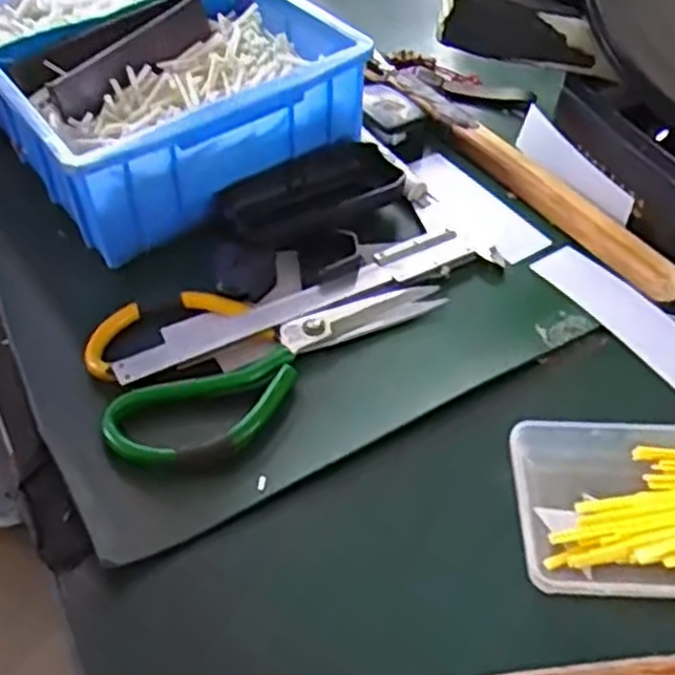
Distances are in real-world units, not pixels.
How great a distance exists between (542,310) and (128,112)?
276 mm

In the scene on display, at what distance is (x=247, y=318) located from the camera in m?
0.432

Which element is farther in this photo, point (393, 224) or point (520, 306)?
point (393, 224)

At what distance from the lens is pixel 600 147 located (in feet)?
1.554

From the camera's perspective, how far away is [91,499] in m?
0.361

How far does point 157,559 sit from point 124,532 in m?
0.019

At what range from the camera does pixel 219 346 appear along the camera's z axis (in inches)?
16.47

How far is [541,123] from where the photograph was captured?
524mm

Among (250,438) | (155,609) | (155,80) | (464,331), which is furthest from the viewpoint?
(155,80)

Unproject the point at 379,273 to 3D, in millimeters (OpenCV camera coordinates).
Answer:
(24, -37, 455)

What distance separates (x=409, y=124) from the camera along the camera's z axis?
542mm

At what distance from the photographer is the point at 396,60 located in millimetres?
602

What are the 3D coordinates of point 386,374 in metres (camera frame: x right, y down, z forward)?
(0.026, 0.019, 0.417)

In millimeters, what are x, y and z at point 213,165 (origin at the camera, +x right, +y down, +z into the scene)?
(-74, -103, 465)

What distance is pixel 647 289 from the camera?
1.451 ft

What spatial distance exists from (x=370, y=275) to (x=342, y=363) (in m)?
0.062

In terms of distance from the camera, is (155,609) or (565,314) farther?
(565,314)

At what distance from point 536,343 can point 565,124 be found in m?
0.160

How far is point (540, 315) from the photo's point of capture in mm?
440

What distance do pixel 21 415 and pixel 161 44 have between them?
262mm

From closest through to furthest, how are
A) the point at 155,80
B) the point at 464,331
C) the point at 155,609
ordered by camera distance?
the point at 155,609
the point at 464,331
the point at 155,80

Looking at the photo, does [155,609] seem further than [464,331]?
No

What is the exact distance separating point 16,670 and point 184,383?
0.809 metres
